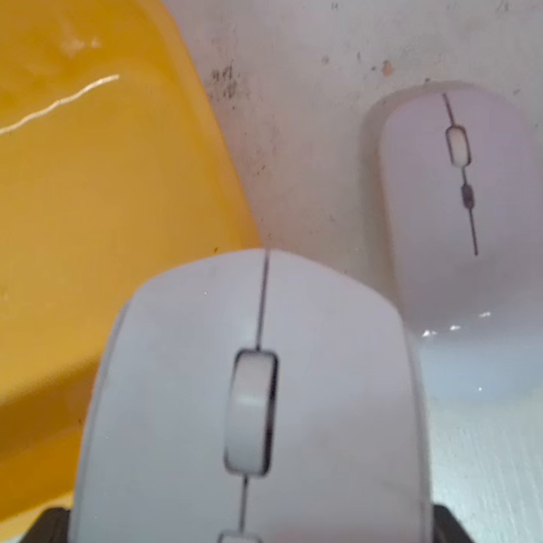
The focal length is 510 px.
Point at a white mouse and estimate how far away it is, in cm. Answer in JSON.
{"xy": [254, 518], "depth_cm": 7.3}
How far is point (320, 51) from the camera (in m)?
0.225
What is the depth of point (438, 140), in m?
0.196
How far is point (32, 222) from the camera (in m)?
0.240
